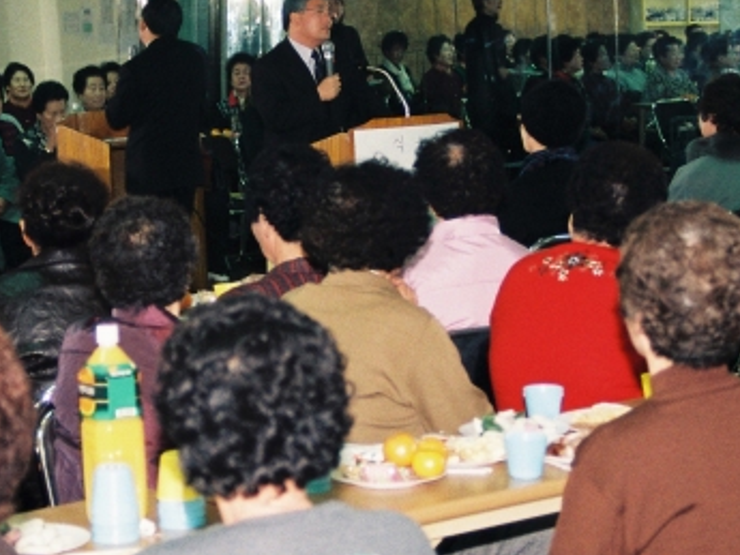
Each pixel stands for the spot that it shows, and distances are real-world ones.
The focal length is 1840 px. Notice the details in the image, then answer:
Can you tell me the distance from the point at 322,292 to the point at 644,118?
755 centimetres

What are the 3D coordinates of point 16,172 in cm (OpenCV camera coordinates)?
(-193, -57, 998)

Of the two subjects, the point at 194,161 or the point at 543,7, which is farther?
the point at 543,7

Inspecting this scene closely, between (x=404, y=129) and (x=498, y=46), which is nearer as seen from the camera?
(x=404, y=129)

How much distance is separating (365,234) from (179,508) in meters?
1.08

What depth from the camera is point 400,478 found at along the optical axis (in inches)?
143

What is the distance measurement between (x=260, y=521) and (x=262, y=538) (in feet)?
0.11

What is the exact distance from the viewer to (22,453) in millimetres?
2095

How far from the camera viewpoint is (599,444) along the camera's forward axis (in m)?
2.89

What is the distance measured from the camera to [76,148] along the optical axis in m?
9.70

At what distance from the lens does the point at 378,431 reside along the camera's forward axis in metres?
4.08

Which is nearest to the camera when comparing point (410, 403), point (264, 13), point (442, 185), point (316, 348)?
point (316, 348)

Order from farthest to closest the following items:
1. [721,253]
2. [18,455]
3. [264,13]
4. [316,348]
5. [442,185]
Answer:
[264,13], [442,185], [721,253], [316,348], [18,455]

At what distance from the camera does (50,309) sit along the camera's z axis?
4.75 metres

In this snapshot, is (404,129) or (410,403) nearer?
(410,403)

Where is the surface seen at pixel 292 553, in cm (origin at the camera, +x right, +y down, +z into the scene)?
(-10, 34, 229)

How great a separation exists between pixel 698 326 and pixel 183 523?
38.2 inches

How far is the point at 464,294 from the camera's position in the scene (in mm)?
5250

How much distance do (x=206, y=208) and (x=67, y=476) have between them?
6.24 metres

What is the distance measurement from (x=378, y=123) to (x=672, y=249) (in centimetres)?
600

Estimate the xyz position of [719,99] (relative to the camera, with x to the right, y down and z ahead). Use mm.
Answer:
(1372, -701, 7367)

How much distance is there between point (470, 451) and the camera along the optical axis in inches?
149

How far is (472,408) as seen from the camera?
13.7 feet
